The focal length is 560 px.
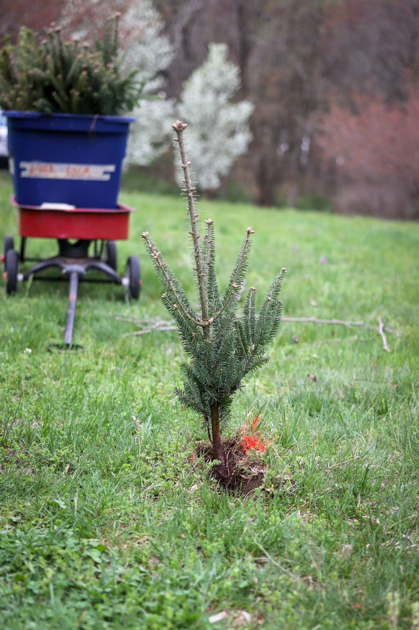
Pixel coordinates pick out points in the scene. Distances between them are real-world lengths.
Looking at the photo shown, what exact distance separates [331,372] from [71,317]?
1.81 metres

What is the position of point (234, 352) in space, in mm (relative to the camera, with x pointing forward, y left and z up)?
(2273, -103, -154)

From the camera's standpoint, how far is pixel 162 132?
22.6 metres

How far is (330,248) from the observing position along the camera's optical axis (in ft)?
28.0

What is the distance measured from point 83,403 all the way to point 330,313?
8.96ft

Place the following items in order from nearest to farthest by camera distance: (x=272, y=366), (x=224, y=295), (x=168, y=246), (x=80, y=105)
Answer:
1. (x=224, y=295)
2. (x=272, y=366)
3. (x=80, y=105)
4. (x=168, y=246)

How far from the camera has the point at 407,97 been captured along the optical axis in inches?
878

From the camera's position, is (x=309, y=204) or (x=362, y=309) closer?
(x=362, y=309)

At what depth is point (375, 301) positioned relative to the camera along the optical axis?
5375 mm

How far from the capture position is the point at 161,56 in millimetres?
21594

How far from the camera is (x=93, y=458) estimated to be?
2428 mm

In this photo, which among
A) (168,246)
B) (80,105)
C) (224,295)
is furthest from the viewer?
(168,246)

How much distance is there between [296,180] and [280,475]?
27.7 m

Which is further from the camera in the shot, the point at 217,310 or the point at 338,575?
the point at 217,310

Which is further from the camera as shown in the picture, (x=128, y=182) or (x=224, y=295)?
(x=128, y=182)

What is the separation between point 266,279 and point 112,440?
3.75 m

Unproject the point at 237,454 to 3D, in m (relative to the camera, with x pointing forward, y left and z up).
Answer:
(2.48, -0.12, -0.61)

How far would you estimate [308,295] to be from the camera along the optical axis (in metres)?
5.45

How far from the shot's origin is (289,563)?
193cm

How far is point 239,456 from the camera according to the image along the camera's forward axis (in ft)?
8.07

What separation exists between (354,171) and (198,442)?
17093 millimetres

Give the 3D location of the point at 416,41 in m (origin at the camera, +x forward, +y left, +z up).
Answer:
(21.14, -7.81, 10.28)

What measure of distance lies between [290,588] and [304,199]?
99.4 feet
